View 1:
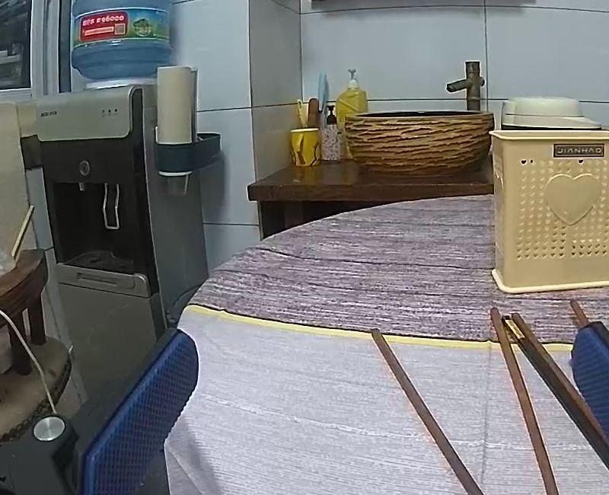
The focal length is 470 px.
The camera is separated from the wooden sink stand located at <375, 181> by 1065 mm.
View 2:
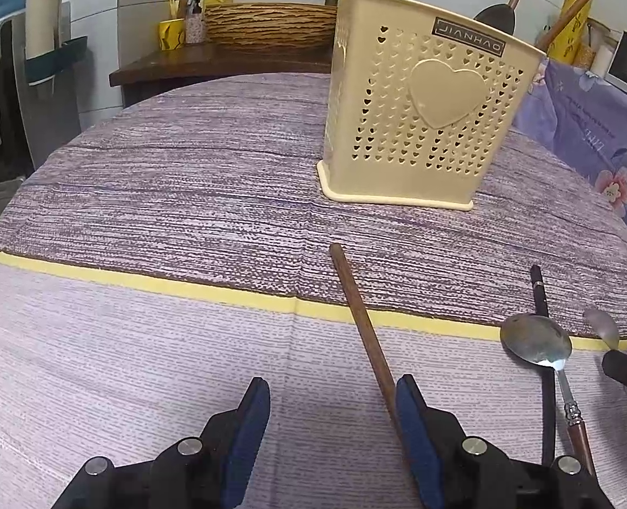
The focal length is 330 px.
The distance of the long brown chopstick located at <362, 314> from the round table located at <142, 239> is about 151 mm.
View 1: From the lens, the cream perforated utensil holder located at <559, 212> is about 394 mm away.
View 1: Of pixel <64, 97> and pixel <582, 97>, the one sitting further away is pixel <582, 97>.
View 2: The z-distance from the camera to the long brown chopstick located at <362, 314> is 170 mm.
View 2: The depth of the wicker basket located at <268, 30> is 646 mm.
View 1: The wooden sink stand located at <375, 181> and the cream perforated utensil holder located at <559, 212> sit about 686 mm from each other.
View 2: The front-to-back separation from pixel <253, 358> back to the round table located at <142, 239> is 52 mm.
